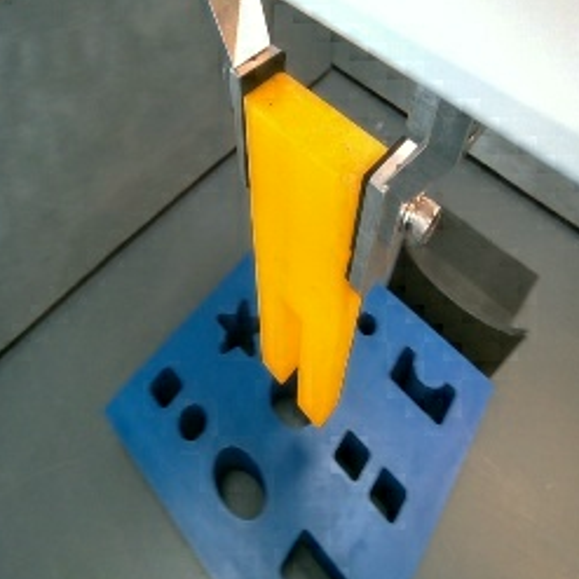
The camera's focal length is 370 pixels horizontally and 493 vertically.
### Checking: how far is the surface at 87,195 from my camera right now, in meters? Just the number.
0.383

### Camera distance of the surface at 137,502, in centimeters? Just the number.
29.8

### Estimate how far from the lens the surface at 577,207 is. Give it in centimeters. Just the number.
44.9

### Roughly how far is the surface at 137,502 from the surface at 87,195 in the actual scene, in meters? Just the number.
0.240

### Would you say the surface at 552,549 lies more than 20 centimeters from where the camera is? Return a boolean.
true

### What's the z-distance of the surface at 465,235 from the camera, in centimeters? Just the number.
41.1

